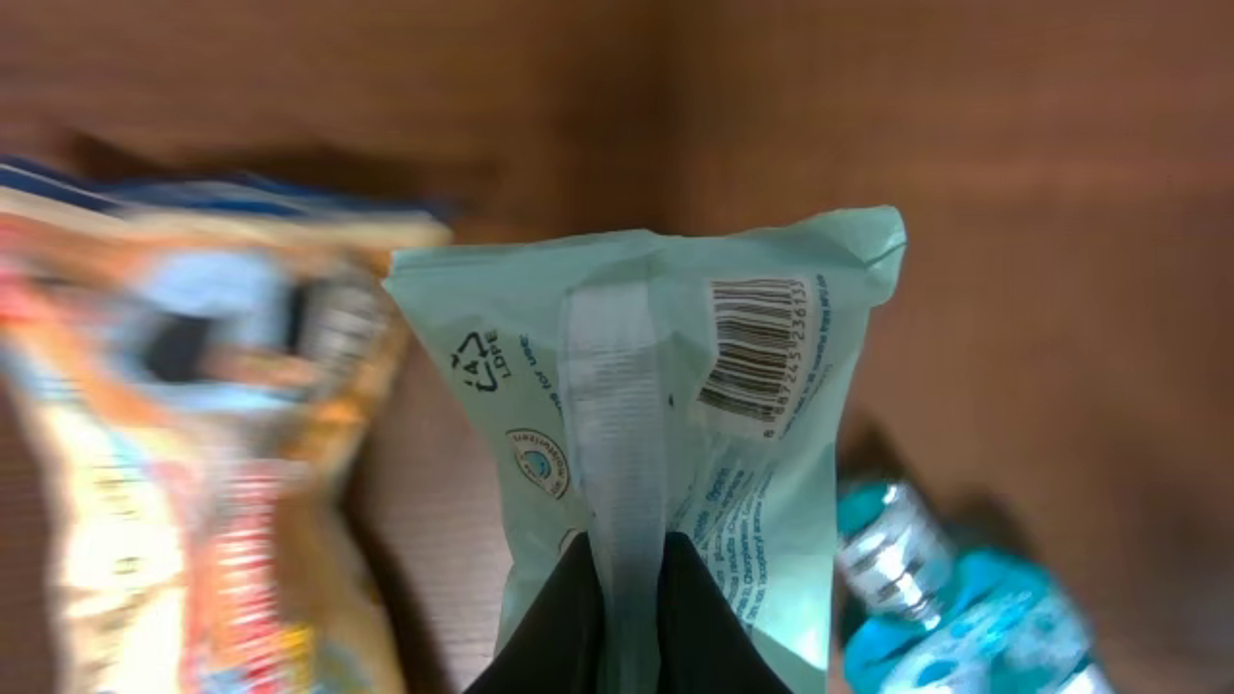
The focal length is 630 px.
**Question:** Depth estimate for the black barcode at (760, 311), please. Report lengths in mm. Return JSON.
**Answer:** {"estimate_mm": 97}

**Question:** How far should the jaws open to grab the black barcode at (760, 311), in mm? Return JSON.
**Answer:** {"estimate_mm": 12}

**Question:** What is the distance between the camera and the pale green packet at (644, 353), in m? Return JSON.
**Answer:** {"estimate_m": 0.091}

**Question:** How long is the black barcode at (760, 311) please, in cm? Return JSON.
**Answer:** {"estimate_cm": 2.1}

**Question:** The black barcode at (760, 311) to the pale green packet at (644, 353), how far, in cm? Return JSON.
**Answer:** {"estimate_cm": 2.0}

